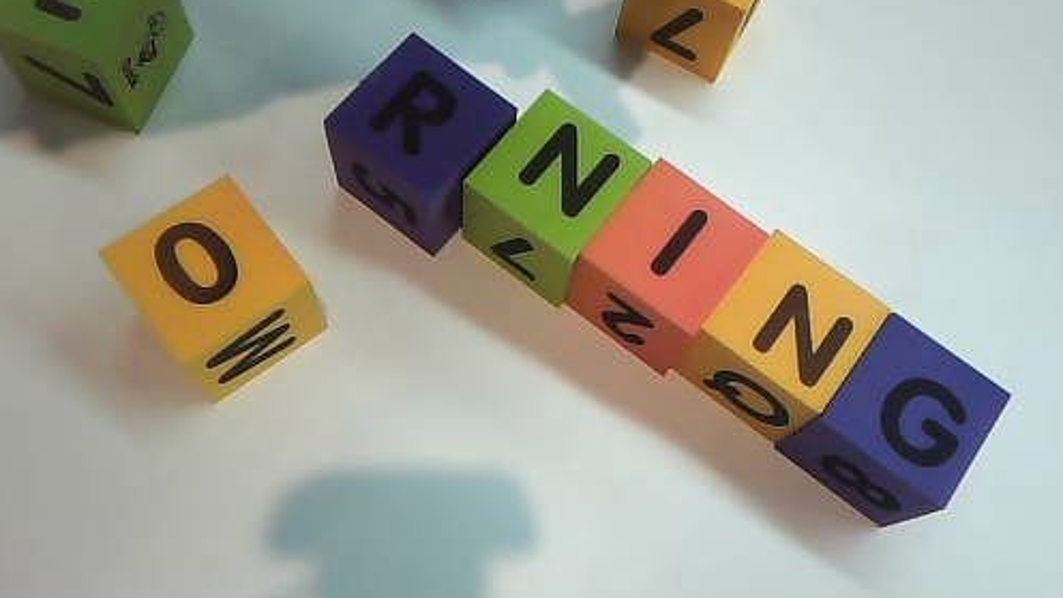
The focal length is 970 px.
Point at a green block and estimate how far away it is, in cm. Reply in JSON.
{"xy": [80, 11], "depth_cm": 35.0}
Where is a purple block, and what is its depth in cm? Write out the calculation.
Location: (894, 444)
Edges: (842, 384), (963, 473)
Apparent size = sqrt((963 - 842)^2 + (473 - 384)^2) = 150 px
True size: about 4.8 cm
Depth = focal length * true size / apparent size = 970 * 4.8 / 150 = 31.0 cm
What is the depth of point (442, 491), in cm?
36.1
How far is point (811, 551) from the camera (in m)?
0.370
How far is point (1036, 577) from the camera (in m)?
0.377
